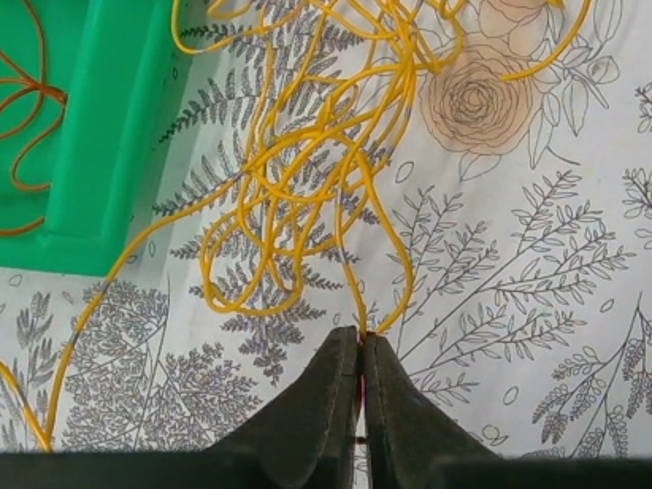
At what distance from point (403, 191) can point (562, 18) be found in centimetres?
7.7

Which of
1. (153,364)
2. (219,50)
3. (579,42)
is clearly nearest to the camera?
(579,42)

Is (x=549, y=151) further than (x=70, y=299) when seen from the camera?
No

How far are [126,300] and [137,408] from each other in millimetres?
50

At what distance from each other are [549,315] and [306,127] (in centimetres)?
11.1

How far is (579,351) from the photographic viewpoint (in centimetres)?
20.9

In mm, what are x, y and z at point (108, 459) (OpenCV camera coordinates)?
(-12, 12, 34)

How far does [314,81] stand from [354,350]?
0.135m

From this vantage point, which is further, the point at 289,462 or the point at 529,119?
the point at 529,119

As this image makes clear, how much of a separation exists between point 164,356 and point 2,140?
11.9 centimetres

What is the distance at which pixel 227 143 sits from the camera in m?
0.251

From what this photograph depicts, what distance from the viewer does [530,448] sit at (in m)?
0.219

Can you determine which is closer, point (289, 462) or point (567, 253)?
point (289, 462)

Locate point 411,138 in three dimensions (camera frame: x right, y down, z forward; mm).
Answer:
(31, -38, 223)

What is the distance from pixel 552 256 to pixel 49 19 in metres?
0.227

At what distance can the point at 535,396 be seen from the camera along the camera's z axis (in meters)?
0.217

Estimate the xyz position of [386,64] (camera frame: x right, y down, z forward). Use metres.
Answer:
(0.022, -0.064, 0.223)

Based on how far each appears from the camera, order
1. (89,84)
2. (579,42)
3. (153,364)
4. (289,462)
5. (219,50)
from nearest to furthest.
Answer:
(289,462) → (579,42) → (89,84) → (219,50) → (153,364)

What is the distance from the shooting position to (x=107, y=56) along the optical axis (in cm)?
21.8

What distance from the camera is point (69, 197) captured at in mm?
229

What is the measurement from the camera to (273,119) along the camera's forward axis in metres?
0.242

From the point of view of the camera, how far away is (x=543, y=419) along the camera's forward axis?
21.6 cm

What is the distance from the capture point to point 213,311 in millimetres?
264
